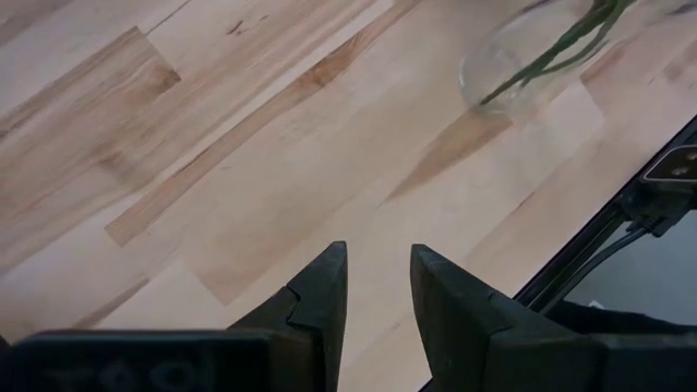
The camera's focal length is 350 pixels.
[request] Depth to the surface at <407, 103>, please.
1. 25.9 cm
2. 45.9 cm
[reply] 1
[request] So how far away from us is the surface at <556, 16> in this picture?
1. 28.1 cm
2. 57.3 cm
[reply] 1
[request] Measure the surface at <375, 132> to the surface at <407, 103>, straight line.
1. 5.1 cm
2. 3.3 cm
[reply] 2
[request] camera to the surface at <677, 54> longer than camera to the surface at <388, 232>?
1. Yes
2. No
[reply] 1
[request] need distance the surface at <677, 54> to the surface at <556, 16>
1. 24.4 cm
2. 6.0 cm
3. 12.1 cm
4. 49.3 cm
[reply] 3
